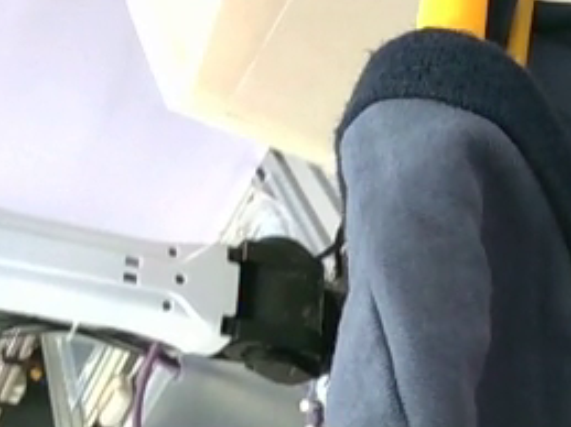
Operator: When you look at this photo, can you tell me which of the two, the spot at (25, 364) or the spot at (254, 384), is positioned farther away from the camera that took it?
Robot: Looking at the spot at (25, 364) and the spot at (254, 384), the one further back is the spot at (25, 364).
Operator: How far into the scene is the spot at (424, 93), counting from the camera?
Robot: Along the camera's viewing axis, the spot at (424, 93) is 12.5 cm out.
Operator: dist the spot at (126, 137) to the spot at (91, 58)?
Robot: Between the spot at (126, 137) and the spot at (91, 58), the distance is 8.3 cm.
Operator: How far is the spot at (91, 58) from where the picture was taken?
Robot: The camera is separated from the spot at (91, 58) by 80.3 cm.
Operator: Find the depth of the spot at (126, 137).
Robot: Measured from the camera, the spot at (126, 137) is 85.2 cm away.
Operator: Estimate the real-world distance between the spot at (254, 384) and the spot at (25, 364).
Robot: The spot at (25, 364) lies at a distance from the spot at (254, 384) of about 74.8 cm.
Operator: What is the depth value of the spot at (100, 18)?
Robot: From the lens, the spot at (100, 18) is about 78.5 cm away.
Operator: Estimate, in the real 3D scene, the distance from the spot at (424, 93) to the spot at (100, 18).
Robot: In the real scene, the spot at (424, 93) and the spot at (100, 18) are separated by 69.7 cm, point to point.
